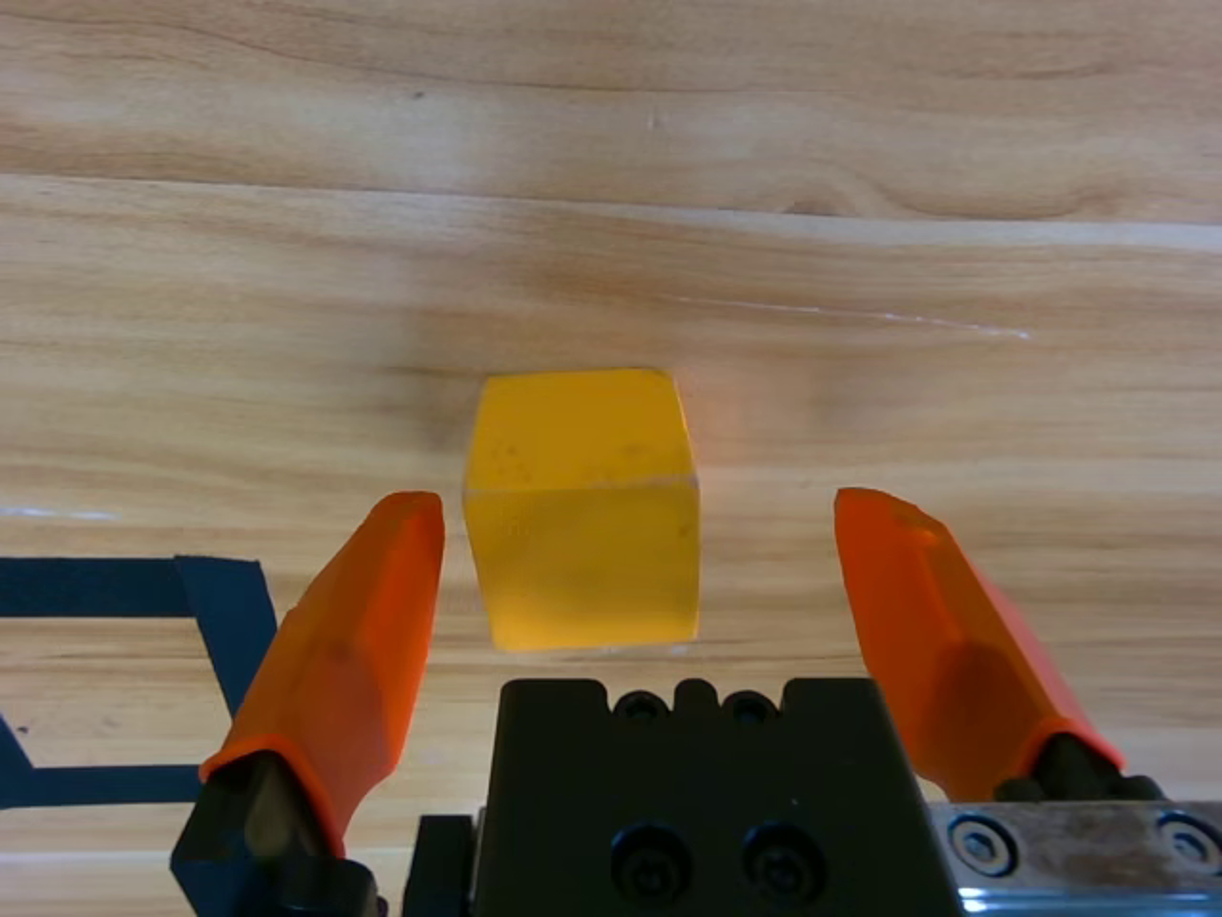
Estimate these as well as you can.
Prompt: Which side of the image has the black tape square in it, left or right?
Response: left

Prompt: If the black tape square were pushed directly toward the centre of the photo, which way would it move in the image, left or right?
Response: right

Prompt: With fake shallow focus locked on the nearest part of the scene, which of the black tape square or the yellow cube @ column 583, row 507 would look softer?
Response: the black tape square

